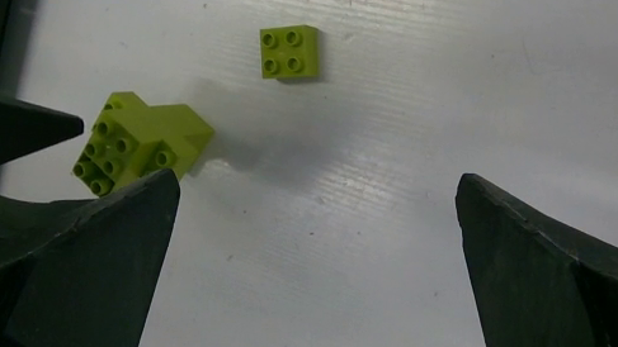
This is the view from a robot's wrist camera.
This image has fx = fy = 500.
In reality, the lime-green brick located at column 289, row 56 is 0.035 meters wide.
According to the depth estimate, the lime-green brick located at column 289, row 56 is 0.309 meters from the camera.
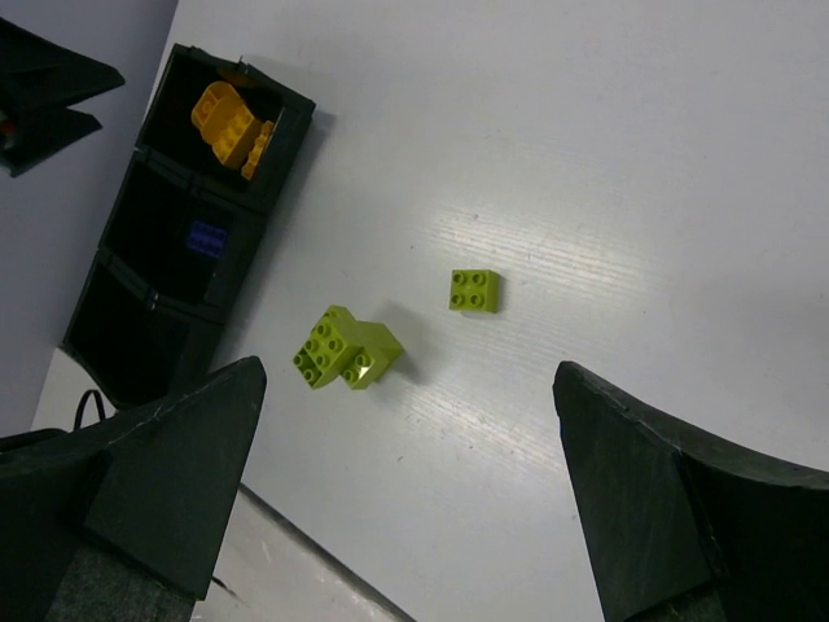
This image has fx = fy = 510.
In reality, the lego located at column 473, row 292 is 0.036 meters wide.
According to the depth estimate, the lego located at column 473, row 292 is 0.386 meters from the camera.
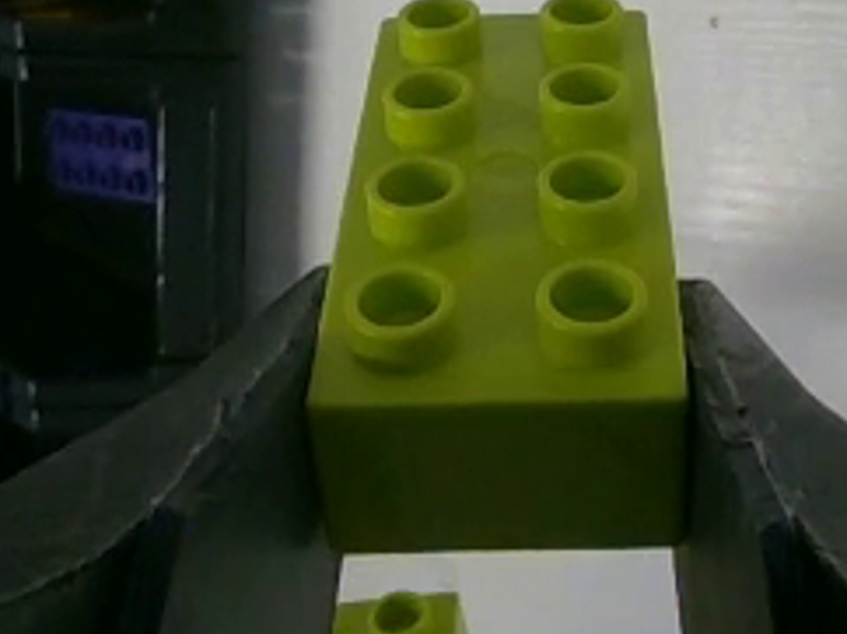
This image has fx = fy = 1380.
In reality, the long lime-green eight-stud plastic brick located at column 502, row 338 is 0.032 meters wide.
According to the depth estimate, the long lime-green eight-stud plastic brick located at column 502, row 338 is 0.123 meters from the camera.
